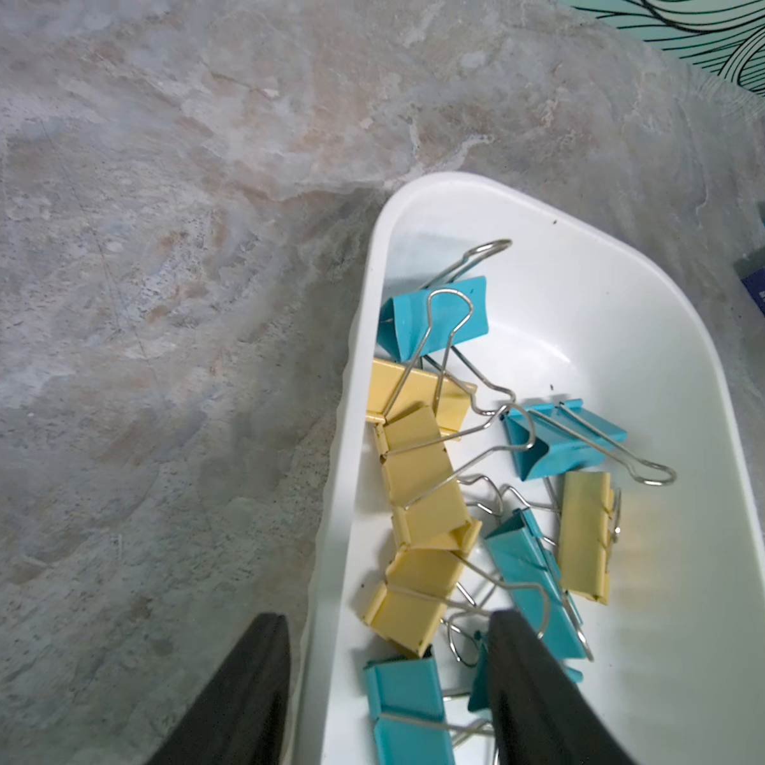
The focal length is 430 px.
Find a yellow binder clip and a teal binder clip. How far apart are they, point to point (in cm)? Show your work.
Yellow binder clip: pixel (431, 521), depth ≈ 15.5 cm
Teal binder clip: pixel (402, 681), depth ≈ 14.3 cm
Difference across the image ≈ 4.8 cm
Depth difference = 15.5 − 14.3 = 1.2 cm
Straight-line distance = √(difference across the image² + depth difference²) = √(4.8² + 1.2²) = 4.9 cm
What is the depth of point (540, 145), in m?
0.302
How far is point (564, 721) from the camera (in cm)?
6.3
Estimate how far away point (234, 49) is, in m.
0.221
